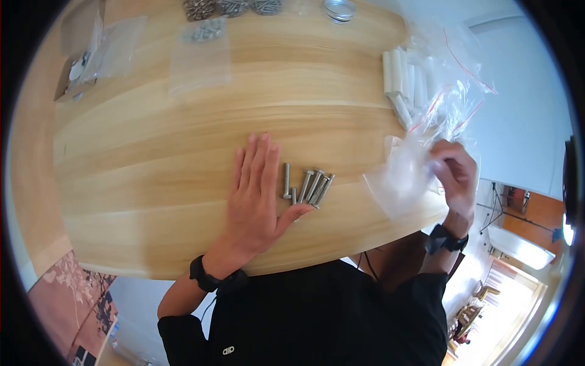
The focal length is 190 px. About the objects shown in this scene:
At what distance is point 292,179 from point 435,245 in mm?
295

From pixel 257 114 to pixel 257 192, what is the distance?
118mm

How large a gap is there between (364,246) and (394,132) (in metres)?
0.24

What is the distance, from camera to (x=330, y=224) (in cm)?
33.7

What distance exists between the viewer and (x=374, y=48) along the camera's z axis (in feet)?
0.94

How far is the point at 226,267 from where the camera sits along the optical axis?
0.24m

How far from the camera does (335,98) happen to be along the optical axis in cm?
28.8

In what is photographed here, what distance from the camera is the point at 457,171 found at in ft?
0.59

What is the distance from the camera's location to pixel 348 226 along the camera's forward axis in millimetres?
344

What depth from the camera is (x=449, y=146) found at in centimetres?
16.9

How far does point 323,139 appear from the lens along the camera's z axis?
11.80 inches

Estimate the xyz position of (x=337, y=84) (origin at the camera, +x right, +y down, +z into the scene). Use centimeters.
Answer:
(7.9, -17.0, 28.3)

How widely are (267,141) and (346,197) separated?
0.579 ft

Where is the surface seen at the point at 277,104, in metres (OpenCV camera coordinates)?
(-0.021, -0.122, 0.272)

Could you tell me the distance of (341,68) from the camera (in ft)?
0.92

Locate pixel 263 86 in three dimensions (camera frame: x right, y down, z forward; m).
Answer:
(-0.043, -0.151, 0.263)
